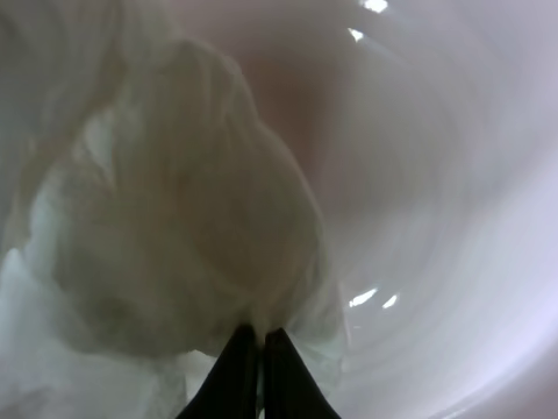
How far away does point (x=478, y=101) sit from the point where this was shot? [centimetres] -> 8.7 cm.
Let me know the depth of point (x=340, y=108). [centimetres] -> 8.8 cm.
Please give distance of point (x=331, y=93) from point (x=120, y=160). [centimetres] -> 5.4 cm.
